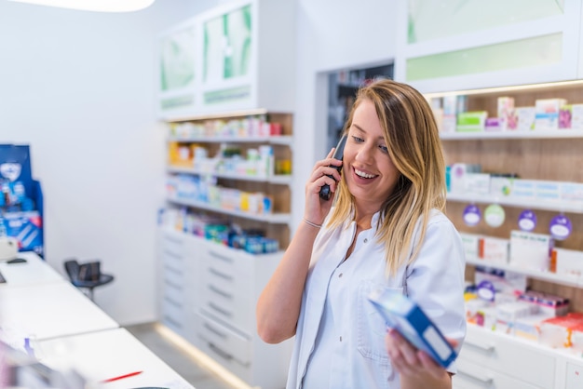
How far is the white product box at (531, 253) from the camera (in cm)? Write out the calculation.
Edge pixels: (510, 238), (552, 245)
Physical size ≈ 21.1 cm
Size in the image = √((552 − 510)² + (245 − 238)²) = 43 px
Focal length ≈ 530 px
Depth = focal length × physical size / size in the image = 530 × 21.1 / 43 = 260.1 cm
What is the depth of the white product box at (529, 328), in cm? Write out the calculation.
Edge pixels: (513, 333), (550, 316)
Physical size ≈ 19.1 cm
Size in the image = √((550 − 513)² + (333 − 316)²) = 41 px
Depth = focal length × physical size / size in the image = 530 × 19.1 / 41 = 246.9 cm
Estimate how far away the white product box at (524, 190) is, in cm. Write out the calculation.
Edge pixels: (511, 189), (534, 189)
Physical size ≈ 11.2 cm
Size in the image = 534 − 511 = 23 px
Depth = focal length × physical size / size in the image = 530 × 11.2 / 23 = 258.1 cm
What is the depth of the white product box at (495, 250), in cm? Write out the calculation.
Edge pixels: (478, 250), (508, 250)
Physical size ≈ 15.9 cm
Size in the image = 508 − 478 = 30 px
Depth = focal length × physical size / size in the image = 530 × 15.9 / 30 = 280.9 cm
